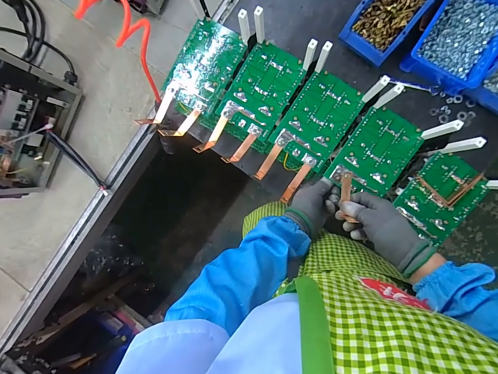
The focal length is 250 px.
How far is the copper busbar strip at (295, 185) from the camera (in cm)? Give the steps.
Edges: (307, 164), (282, 202)
Physical size: about 8.8 cm
Apparent size = sqrt((307 - 282)^2 + (202 - 164)^2) = 45 px
Distance from the camera = focal length * physical size / apparent size = 250 * 8.8 / 45 = 48.9 cm
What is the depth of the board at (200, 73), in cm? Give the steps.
Edges: (230, 29), (185, 109)
Physical size: about 18.0 cm
Apparent size = sqrt((230 - 185)^2 + (109 - 29)^2) = 92 px
Distance from the camera = focal length * physical size / apparent size = 250 * 18.0 / 92 = 48.9 cm
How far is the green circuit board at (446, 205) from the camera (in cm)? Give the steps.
Edges: (469, 165), (416, 230)
Physical size: about 15.1 cm
Apparent size = sqrt((469 - 416)^2 + (230 - 165)^2) = 84 px
Distance from the camera = focal length * physical size / apparent size = 250 * 15.1 / 84 = 44.9 cm
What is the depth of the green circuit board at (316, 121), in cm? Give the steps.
Edges: (343, 81), (291, 157)
Physical size: about 17.1 cm
Apparent size = sqrt((343 - 291)^2 + (157 - 81)^2) = 92 px
Distance from the camera = focal length * physical size / apparent size = 250 * 17.1 / 92 = 46.5 cm
